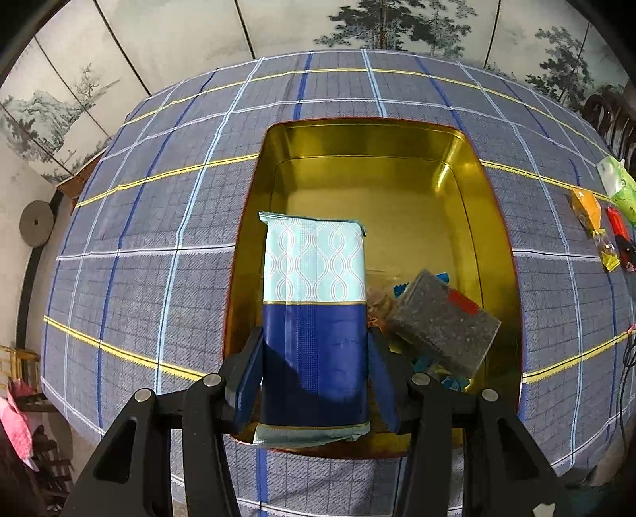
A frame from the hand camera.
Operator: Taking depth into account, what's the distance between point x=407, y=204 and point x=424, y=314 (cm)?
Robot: approximately 11.5 cm
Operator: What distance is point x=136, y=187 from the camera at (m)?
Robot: approximately 0.255 m
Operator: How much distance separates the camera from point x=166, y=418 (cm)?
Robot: approximately 5.9 cm
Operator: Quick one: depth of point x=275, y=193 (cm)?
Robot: approximately 20.5 cm
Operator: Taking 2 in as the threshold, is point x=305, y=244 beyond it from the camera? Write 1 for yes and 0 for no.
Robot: 1
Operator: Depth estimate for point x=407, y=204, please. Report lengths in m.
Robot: approximately 0.196 m
